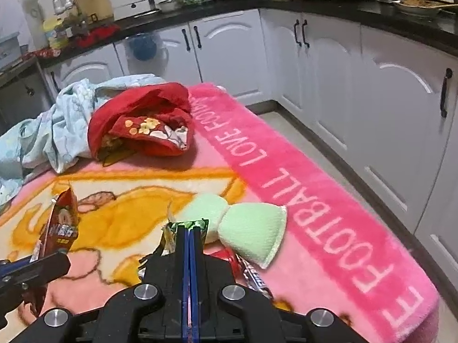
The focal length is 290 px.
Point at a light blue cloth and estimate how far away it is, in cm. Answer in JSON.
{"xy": [41, 144], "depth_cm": 57.5}
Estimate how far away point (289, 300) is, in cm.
25.8
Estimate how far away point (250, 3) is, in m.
1.385
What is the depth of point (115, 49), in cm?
140.2
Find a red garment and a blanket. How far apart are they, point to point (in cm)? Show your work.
Red garment: at (152, 119), depth ~ 50.8 cm
Blanket: at (338, 258), depth ~ 28.1 cm
Offset across the image ~ 30.3 cm
Depth offset = 50.8 - 28.1 = 22.7 cm
Straight-line distance = sqrt(offset across the image**2 + depth offset**2) = sqrt(30.3**2 + 22.7**2) = 37.9 cm
